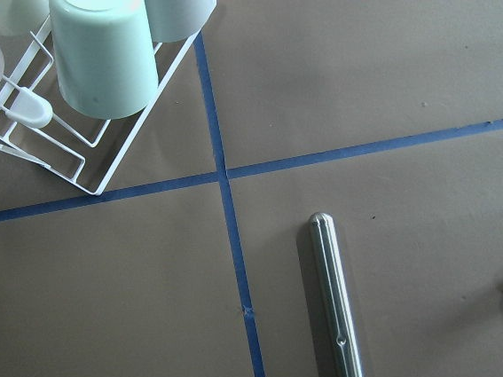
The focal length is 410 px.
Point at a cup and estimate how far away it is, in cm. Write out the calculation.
Position in the image: (106, 64)
Edge pixels: (56, 62), (152, 51)
Span in the image = sqrt((152 - 56)^2 + (62 - 51)^2) = 97 px
True span: about 6.6 cm
Depth = focal length * true span / span in the image = 410 * 6.6 / 97 = 27.9 cm
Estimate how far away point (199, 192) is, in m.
0.40
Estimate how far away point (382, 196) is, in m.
0.40
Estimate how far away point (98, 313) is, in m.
0.40
